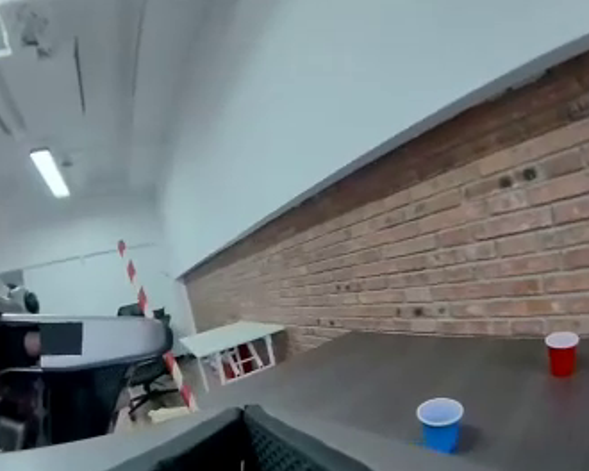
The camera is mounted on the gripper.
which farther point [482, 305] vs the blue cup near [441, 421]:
Point [482, 305].
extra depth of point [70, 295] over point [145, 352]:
3.07 metres.
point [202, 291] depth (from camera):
3.27 metres.
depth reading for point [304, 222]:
1.49 metres.
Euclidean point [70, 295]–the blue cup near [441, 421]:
4.69 metres.
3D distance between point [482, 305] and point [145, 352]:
0.97 metres.
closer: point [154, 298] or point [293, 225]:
Point [293, 225].
